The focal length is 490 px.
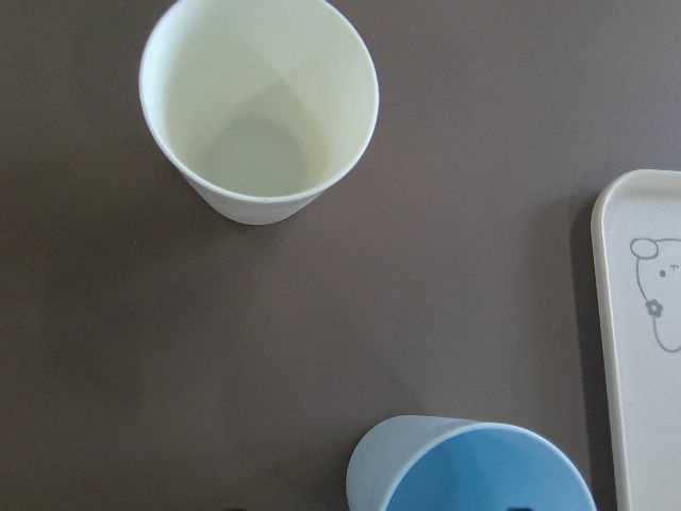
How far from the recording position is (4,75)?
0.22 meters

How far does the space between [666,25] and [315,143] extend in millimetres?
245

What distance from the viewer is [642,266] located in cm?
27.3

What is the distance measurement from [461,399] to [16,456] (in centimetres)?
19.5

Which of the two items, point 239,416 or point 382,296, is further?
point 382,296

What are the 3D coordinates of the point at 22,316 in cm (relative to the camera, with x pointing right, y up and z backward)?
(-13.4, -2.5, -20.9)

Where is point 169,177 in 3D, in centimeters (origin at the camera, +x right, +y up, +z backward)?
(-8.0, 3.8, -23.0)

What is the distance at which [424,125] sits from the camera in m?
0.26

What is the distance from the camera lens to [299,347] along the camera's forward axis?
23.0 centimetres

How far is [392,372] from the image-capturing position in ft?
0.78

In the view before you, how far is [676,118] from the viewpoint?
297mm

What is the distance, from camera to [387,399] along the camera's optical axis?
0.23 meters

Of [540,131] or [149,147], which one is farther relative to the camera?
[540,131]

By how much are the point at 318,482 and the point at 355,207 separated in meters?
0.13

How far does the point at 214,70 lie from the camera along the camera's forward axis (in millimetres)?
196

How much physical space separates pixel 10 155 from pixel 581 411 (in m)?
0.30

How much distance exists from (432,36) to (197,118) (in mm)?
140

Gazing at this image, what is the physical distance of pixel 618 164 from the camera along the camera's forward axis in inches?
11.13

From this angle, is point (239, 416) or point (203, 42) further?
point (239, 416)

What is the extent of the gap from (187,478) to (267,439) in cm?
3.7

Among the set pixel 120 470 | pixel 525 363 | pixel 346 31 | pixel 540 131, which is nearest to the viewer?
pixel 346 31

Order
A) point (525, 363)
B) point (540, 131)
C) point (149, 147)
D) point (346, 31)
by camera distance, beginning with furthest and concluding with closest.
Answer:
1. point (540, 131)
2. point (525, 363)
3. point (149, 147)
4. point (346, 31)

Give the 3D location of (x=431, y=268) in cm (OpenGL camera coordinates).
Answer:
(4.6, -0.5, -24.9)
